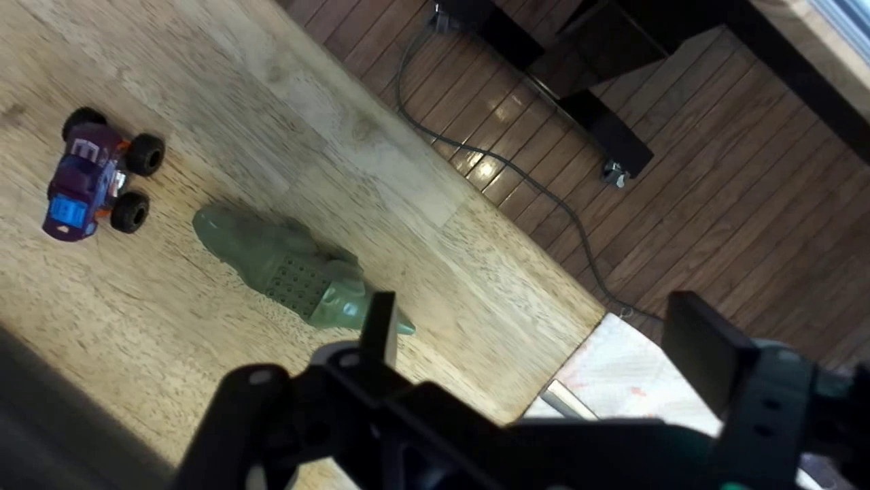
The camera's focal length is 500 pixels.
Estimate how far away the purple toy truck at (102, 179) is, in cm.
31.2
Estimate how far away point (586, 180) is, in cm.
127.1
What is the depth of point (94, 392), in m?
0.376
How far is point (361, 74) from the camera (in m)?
1.212
